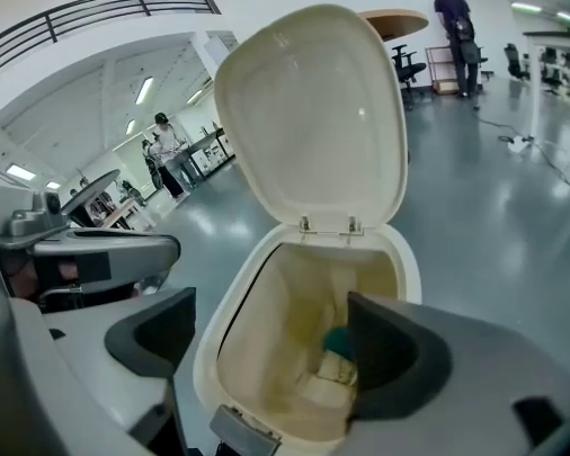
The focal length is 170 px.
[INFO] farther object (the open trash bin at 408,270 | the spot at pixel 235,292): the spot at pixel 235,292
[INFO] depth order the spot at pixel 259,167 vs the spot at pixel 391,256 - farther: the spot at pixel 259,167
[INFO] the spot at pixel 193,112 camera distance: 5410 mm
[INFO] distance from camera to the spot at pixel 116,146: 4190 mm
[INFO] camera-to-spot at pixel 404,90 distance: 1749 mm
